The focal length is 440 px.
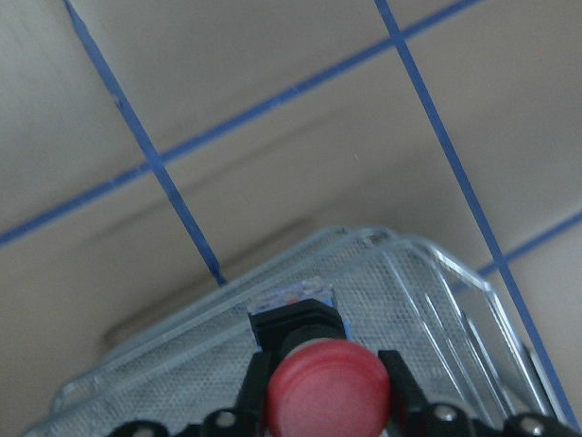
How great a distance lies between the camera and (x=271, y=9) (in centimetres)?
37.6

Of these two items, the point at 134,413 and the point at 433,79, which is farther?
the point at 433,79

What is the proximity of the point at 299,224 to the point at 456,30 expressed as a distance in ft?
0.74

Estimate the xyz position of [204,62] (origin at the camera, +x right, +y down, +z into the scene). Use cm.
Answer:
(-7.3, -13.2, 37.2)

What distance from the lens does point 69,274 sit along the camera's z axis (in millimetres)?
372

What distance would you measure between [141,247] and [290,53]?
0.692 ft

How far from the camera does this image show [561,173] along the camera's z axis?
16.68 inches

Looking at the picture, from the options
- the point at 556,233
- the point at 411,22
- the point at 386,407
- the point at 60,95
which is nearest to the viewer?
the point at 386,407

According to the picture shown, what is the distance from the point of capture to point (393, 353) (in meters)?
0.15

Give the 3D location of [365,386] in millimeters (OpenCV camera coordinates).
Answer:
(21, 49, 127)

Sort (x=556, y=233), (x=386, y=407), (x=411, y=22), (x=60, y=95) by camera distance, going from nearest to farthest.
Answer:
(x=386, y=407) → (x=60, y=95) → (x=411, y=22) → (x=556, y=233)

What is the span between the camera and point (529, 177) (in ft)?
1.38

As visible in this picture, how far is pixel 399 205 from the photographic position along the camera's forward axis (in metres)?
0.41

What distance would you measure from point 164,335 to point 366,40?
1.023 ft

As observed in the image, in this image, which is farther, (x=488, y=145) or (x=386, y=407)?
(x=488, y=145)

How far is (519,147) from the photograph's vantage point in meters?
0.42

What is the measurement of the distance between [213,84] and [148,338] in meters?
0.22

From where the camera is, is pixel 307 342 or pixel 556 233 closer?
pixel 307 342

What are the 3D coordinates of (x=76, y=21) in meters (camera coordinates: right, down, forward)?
(-0.175, -0.160, 0.357)

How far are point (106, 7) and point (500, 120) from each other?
360 millimetres

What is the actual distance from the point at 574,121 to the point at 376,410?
0.41 m

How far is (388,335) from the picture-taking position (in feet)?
1.27

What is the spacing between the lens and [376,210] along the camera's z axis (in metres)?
0.40
